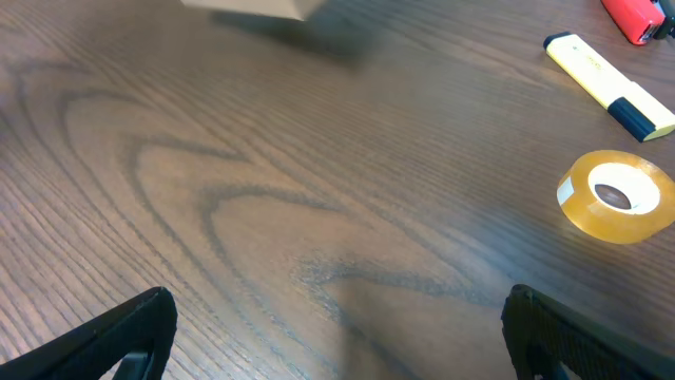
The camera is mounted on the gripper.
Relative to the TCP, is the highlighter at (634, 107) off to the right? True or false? True.
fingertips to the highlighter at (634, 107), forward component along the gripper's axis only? Around 0.166 meters.
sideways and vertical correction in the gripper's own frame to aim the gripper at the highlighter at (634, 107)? 0.206 meters right and 0.025 meters up.
